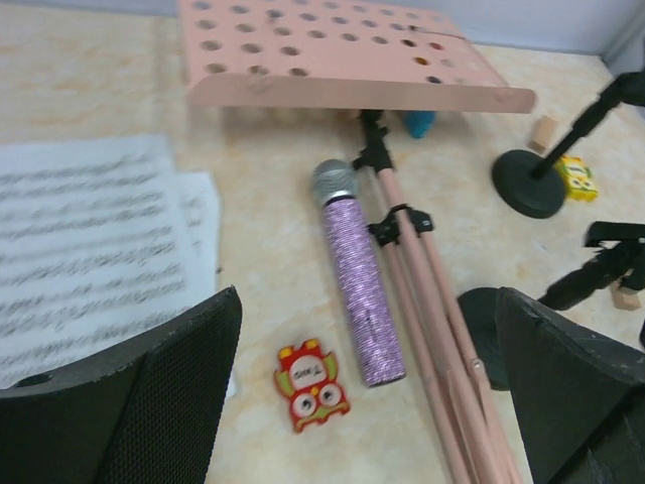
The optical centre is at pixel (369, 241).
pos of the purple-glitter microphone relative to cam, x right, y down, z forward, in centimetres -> (0.3, 7.5, 39.2)
